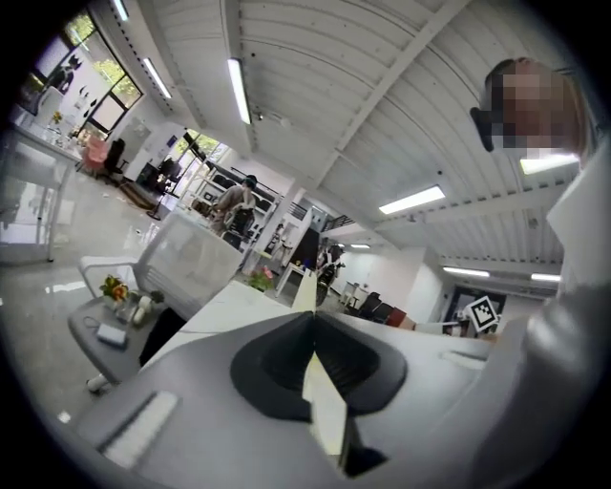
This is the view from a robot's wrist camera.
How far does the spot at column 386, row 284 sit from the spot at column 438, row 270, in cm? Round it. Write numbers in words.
one hundred sixty-eight centimetres

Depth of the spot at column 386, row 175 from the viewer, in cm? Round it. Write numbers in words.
two hundred nineteen centimetres

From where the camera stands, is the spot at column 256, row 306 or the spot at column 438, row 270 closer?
the spot at column 256, row 306

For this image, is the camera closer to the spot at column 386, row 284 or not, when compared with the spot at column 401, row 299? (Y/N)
N

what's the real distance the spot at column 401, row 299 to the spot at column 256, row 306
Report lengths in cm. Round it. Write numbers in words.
four hundred eight centimetres

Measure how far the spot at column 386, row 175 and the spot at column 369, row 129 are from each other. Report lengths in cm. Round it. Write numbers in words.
eighty-nine centimetres

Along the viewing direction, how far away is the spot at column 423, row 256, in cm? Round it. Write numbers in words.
three hundred thirty-one centimetres

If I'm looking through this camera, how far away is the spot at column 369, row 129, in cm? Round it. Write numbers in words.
one hundred fifty-six centimetres

